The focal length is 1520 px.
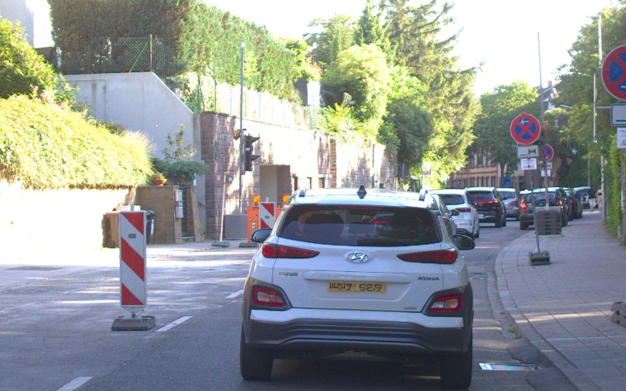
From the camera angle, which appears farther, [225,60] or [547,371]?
[225,60]

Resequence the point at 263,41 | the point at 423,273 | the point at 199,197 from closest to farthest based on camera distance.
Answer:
the point at 423,273
the point at 199,197
the point at 263,41

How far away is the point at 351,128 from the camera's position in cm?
6752

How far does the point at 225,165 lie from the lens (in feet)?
151

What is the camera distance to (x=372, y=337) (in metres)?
11.0

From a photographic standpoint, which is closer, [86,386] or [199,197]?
[86,386]

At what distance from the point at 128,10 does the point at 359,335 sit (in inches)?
1489

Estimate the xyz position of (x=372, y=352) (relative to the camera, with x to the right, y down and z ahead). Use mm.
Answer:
(429, 1123, 10995)

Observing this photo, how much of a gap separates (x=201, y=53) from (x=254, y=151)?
11.6ft

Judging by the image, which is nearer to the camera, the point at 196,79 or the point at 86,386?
the point at 86,386

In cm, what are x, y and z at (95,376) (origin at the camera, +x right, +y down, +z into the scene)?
(-177, 146, 1234)

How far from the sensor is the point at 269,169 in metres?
51.5

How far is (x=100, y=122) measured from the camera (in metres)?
39.3

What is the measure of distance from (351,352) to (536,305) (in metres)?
9.54

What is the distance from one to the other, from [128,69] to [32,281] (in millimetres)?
23481

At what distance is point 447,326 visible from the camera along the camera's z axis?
36.3 feet

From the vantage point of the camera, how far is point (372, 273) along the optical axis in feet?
36.4

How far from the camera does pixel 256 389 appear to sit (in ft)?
37.7

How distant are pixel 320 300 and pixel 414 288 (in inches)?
27.0

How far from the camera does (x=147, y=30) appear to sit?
47.6 meters

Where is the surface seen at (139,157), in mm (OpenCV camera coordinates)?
(-4506, -988, 39473)

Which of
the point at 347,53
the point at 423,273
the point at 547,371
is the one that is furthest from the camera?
the point at 347,53

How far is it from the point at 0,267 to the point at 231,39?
2371cm
